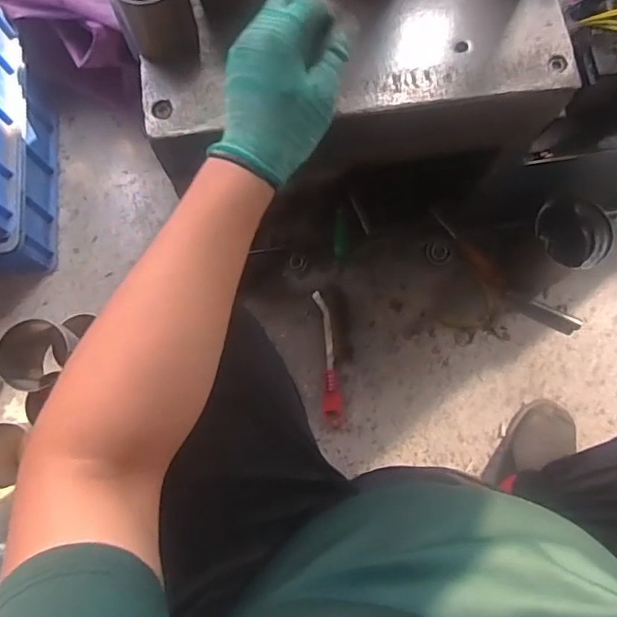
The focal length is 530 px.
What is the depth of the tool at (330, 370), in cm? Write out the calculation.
Edge pixels: (322, 291), (333, 428)
Actual size parallel to the image plane ≈ 23.9 cm
Size in pixels = √((333 - 322)² + (428 - 291)²) = 137 px
Depth = focal length · actual size / size in pixels = 530 · 23.9 / 137 = 92.5 cm
